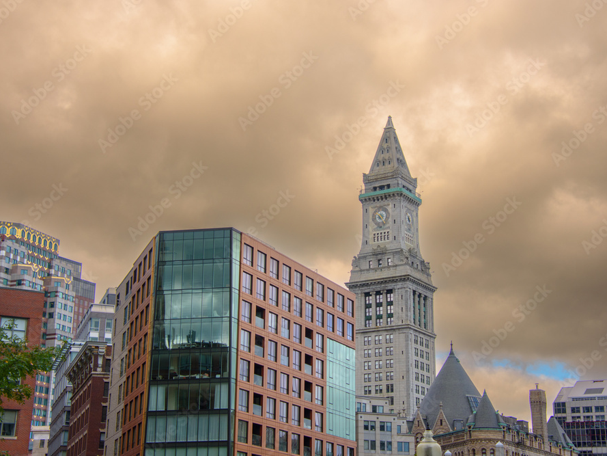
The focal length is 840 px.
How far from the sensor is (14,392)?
51076 millimetres

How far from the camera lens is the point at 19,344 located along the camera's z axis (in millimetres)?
50034

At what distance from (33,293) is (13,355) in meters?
14.0

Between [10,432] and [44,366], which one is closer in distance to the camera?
[44,366]

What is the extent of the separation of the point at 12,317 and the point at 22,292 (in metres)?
1.91

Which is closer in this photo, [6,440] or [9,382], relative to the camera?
[9,382]

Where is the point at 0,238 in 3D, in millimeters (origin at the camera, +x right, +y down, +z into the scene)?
(-22699, 767, 63415)

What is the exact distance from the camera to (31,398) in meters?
55.1

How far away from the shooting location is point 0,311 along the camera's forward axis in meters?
59.0

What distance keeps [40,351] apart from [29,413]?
1239 centimetres

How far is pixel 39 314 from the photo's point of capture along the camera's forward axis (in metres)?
61.1

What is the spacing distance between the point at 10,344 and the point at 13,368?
2.14 meters

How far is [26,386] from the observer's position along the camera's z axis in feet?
156

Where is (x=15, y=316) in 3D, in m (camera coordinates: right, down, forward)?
(-20.24, 6.19, 59.47)

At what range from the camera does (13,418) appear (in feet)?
192

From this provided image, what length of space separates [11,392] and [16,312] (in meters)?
14.7

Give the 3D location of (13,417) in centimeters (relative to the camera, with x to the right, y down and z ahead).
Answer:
(-2004, 1306, 5846)

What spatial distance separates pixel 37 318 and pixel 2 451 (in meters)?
9.23

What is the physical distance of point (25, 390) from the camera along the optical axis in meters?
47.1

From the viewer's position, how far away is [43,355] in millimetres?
48157
